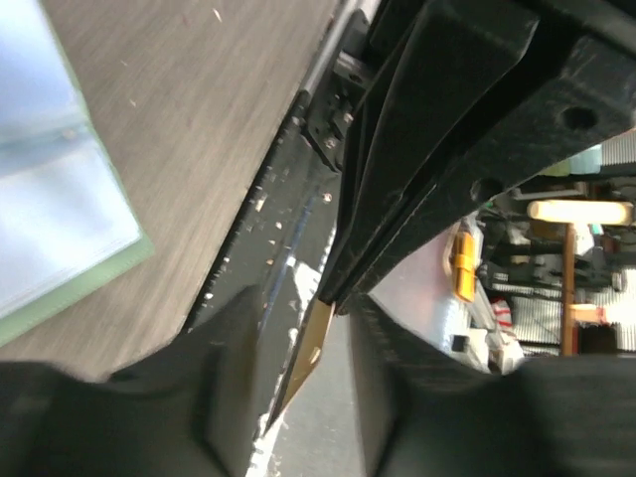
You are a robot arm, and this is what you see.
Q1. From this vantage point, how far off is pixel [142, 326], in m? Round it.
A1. 0.26 m

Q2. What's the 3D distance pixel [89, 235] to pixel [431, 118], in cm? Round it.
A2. 20 cm

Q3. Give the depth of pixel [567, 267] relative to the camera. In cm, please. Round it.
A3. 277 cm

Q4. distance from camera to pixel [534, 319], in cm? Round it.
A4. 302 cm

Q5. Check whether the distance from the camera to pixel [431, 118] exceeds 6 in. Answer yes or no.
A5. no

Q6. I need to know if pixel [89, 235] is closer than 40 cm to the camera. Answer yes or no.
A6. yes

